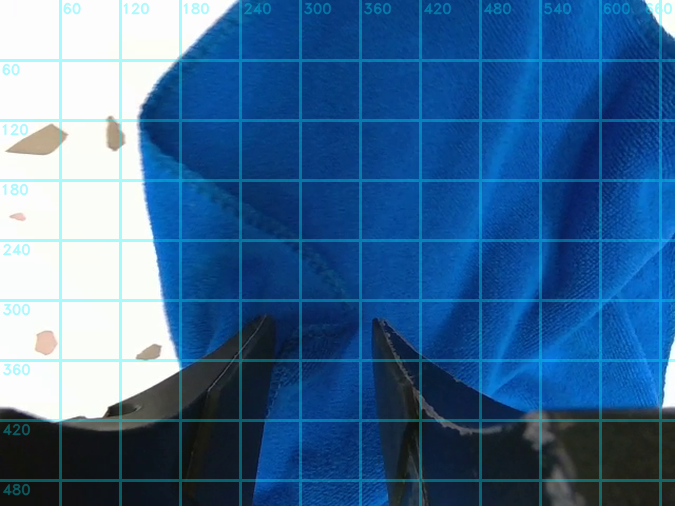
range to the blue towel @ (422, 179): 15cm
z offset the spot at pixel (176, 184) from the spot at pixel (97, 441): 9cm
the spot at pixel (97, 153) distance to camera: 13cm
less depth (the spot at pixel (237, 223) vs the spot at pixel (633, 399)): The spot at pixel (237, 223)
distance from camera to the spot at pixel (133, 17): 12cm
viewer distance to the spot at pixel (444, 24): 14cm
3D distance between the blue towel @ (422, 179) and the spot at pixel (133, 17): 11cm
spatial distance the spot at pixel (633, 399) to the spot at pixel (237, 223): 20cm
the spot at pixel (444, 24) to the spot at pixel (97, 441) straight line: 15cm
